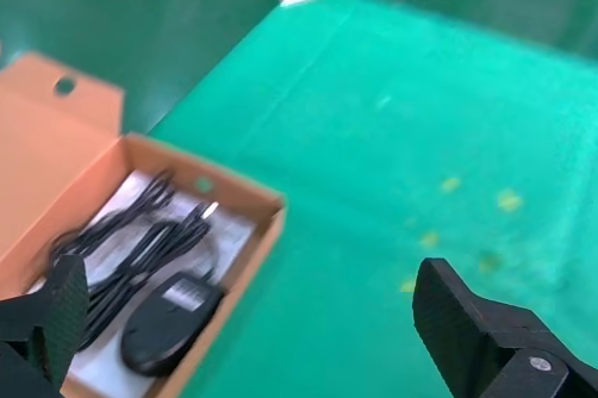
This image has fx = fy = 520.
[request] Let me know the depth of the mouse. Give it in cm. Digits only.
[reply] 39.5
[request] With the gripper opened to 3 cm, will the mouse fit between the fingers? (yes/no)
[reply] no
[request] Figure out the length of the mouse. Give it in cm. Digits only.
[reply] 8.6
